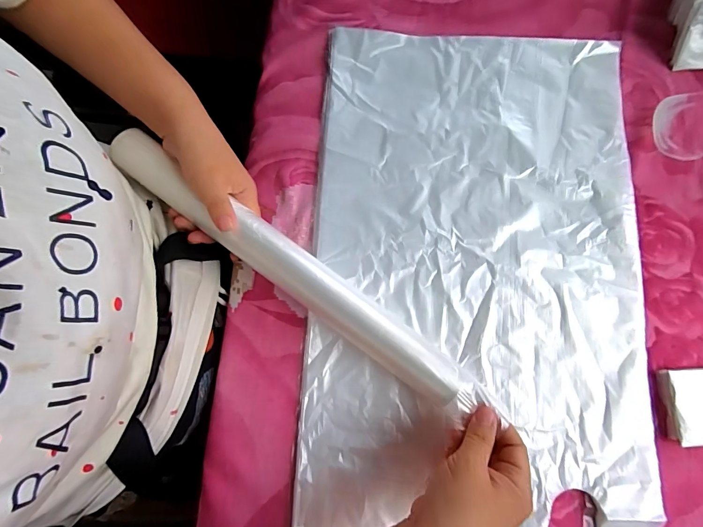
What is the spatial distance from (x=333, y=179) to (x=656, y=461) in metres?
0.38

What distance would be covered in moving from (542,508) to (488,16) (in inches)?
19.28

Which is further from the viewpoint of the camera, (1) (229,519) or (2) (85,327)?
(1) (229,519)

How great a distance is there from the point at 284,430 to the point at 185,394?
0.09 meters

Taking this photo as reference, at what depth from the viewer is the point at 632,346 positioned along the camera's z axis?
332 mm

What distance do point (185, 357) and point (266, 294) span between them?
8.7 centimetres

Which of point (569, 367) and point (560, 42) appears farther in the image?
point (560, 42)

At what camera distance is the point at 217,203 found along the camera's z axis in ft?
0.97

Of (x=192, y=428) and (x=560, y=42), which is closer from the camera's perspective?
(x=192, y=428)

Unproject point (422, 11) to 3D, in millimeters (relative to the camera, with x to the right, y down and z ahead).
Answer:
(80, -283, 411)

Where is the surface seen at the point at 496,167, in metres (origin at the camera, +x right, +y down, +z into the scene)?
(0.146, -0.097, 0.367)

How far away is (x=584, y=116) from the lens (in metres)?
0.38

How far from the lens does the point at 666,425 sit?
0.32m

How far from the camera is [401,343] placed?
1.007 ft

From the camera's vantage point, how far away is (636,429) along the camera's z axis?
318mm

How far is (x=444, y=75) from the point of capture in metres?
0.39

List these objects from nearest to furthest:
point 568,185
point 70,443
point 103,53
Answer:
point 70,443, point 103,53, point 568,185

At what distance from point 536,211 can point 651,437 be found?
0.22 meters

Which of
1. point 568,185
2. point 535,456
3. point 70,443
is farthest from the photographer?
point 568,185

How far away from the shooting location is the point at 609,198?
1.166ft

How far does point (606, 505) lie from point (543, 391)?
97 mm

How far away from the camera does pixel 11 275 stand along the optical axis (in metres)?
0.18

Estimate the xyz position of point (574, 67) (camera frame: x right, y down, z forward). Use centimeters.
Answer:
(23.6, -20.8, 38.7)
